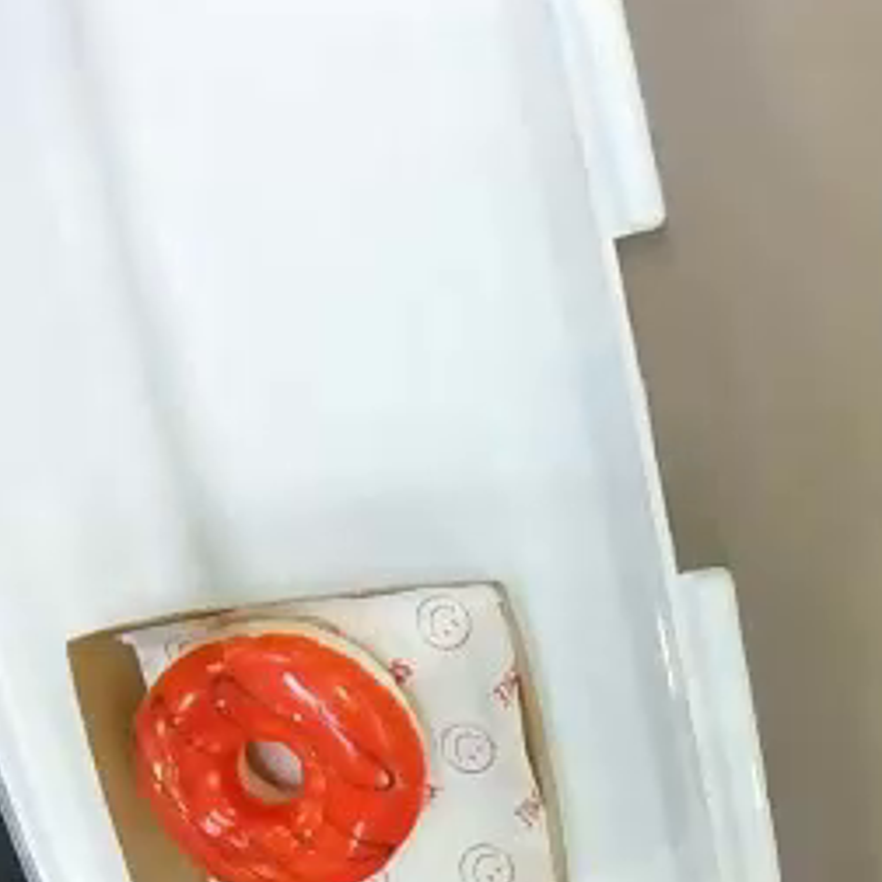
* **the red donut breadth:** 0.090 meters
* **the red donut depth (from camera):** 0.369 meters
